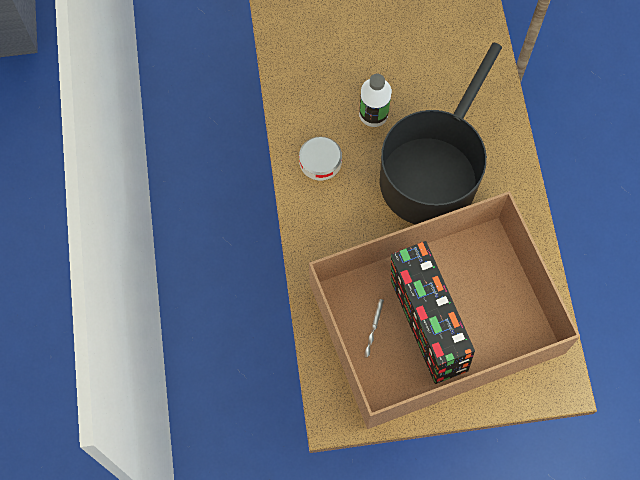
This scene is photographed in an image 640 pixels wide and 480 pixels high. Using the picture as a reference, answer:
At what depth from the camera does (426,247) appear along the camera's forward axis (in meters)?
1.87

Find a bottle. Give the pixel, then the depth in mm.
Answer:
(375, 101), 2049 mm

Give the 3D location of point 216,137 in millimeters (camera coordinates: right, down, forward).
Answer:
(-279, -276, 2836)

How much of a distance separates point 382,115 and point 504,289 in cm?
42.2

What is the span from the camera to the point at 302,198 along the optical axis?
208.6 cm

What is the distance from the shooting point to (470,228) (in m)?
2.06

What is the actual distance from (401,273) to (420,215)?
196 millimetres

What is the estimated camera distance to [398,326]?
1988 millimetres

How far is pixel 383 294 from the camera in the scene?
2.01 metres

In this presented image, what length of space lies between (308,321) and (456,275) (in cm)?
29.9

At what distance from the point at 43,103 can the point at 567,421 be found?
5.294 feet

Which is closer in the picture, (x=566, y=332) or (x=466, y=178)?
(x=566, y=332)

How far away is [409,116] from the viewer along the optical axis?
2024 millimetres

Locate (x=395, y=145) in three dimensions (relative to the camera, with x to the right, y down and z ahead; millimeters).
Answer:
(151, -189, 2101)

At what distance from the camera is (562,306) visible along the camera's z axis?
6.179 feet

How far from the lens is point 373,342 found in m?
1.98

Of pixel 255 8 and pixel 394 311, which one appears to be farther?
pixel 255 8

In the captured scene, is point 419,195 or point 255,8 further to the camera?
point 255,8
